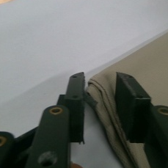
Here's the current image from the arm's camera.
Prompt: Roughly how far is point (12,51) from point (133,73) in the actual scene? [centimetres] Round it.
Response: About 9 centimetres

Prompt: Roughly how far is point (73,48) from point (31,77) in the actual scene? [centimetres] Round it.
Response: About 4 centimetres

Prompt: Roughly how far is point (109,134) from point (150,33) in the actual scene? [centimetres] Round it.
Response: About 11 centimetres

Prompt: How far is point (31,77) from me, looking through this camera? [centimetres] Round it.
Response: About 11 centimetres

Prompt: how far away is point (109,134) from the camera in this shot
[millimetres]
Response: About 89 millimetres

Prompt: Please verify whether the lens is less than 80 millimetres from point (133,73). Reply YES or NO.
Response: NO

